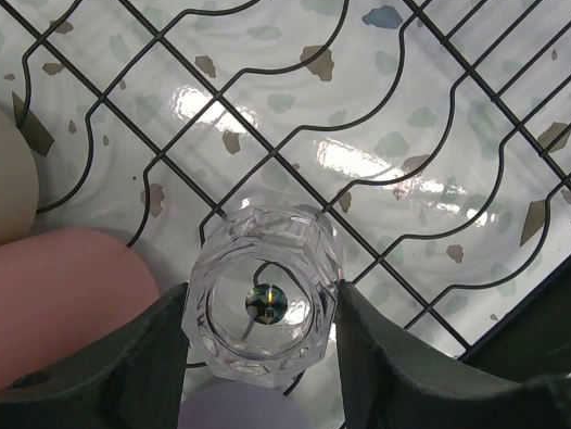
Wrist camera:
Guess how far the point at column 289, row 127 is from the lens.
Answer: Roughly 21.5 cm
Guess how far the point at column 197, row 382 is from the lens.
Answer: Roughly 22.3 cm
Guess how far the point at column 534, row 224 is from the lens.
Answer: Roughly 22.5 cm
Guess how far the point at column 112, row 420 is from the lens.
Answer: Roughly 7.8 cm
